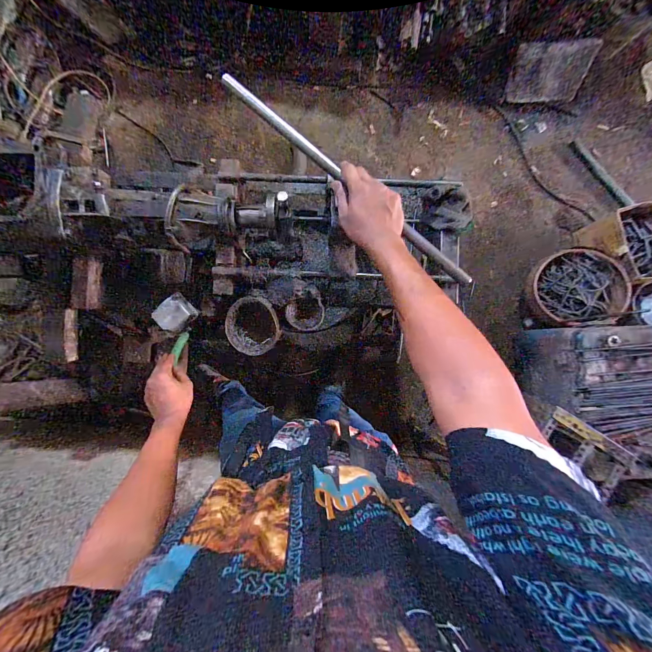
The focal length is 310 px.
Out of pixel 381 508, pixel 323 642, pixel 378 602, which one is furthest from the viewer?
pixel 381 508

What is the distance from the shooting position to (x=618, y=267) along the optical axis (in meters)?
1.190

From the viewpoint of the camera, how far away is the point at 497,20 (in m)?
1.208

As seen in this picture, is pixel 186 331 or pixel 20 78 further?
pixel 20 78

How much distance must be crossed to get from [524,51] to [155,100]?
62.14 inches

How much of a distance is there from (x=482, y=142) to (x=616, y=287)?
0.838m

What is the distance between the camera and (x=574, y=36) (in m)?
1.240

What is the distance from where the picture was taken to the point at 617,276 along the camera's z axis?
3.929 feet

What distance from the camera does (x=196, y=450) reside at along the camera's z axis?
1276mm

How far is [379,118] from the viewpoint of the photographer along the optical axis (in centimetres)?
139.8

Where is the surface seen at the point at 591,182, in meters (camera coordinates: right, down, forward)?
(1.241, -0.668, 1.460)

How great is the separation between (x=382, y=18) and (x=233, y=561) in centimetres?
178.4

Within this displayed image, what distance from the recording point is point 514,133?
56.52 inches

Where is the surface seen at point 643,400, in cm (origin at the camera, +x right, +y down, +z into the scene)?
(101.9, 23.9, 100.4)

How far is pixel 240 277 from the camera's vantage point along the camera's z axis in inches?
26.17

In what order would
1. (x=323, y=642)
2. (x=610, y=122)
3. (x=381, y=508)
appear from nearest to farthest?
(x=323, y=642) < (x=381, y=508) < (x=610, y=122)

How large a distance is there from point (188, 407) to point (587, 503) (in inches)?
21.83

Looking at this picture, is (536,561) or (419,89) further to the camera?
(419,89)

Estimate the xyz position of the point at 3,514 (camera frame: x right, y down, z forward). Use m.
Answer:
(-0.777, 0.452, 0.753)

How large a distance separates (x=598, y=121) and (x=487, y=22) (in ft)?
2.359

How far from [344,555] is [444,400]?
0.540 ft

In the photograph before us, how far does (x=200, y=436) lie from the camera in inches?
50.73

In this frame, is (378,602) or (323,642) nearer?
(323,642)
